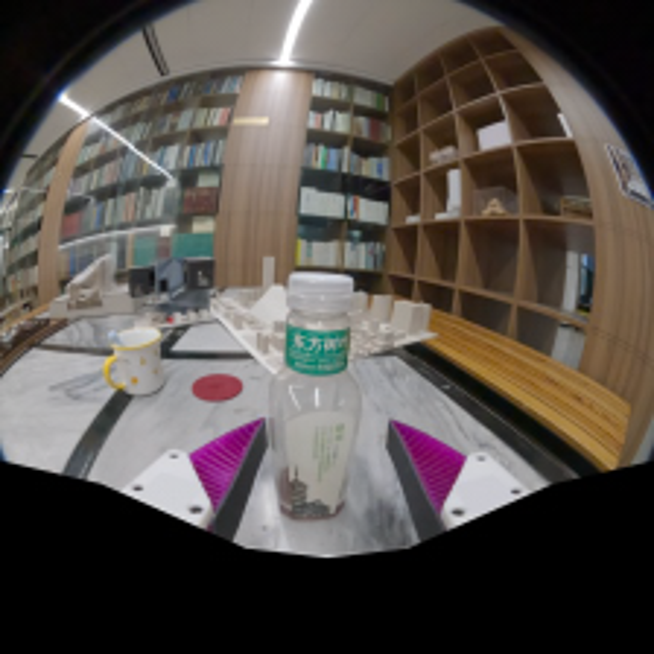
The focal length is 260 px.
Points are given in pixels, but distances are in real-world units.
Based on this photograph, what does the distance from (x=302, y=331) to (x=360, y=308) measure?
0.741m

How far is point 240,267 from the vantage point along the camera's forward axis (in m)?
2.200

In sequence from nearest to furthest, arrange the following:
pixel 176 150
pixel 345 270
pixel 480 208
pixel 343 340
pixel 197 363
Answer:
pixel 343 340 < pixel 197 363 < pixel 480 208 < pixel 176 150 < pixel 345 270

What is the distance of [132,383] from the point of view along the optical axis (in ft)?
1.007

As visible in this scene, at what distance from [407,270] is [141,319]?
8.187 ft

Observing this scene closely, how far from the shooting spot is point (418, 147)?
208.0cm

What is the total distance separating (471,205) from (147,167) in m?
2.895

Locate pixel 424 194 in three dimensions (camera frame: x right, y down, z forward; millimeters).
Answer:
(848, -1150, 1893)

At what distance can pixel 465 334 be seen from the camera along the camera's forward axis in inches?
44.64

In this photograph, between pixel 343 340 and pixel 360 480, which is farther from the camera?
pixel 360 480

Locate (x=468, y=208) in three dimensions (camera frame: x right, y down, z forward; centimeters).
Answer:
(100.2, -83.4, 146.6)

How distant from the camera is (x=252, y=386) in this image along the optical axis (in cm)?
41.5

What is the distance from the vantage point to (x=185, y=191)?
6.192 feet

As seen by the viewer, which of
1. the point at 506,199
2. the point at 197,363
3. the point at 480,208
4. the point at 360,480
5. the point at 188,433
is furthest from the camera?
the point at 480,208

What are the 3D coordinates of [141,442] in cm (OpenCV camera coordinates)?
(-23.5, 14.7, 22.9)

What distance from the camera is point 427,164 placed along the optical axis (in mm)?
1809

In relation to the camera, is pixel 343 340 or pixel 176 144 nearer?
pixel 343 340

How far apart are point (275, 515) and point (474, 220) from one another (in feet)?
5.974

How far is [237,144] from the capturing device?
1864 mm

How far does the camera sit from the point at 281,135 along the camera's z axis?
1.944 metres

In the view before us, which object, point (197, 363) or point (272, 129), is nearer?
point (197, 363)

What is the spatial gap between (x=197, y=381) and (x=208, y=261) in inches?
17.51

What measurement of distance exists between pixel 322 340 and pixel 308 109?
9.415 feet
